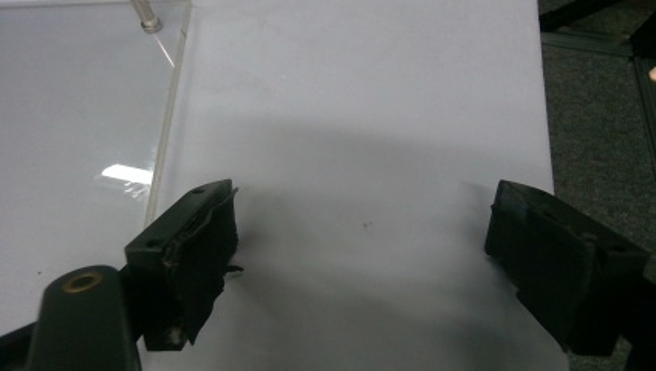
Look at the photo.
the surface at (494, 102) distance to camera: 13 cm
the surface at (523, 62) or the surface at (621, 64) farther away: the surface at (621, 64)
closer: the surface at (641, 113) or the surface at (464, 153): the surface at (464, 153)
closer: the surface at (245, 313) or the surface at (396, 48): the surface at (245, 313)
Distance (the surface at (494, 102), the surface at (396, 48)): 5 cm
